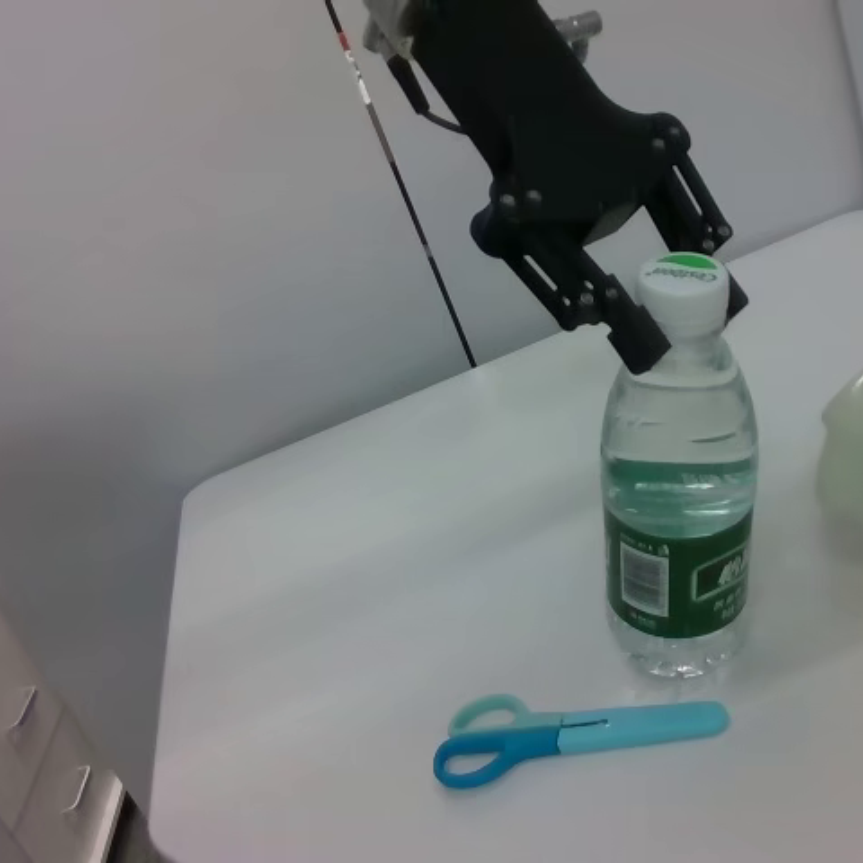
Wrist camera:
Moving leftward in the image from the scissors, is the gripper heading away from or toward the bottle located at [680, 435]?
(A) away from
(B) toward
A
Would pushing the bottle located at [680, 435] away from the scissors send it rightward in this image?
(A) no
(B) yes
B
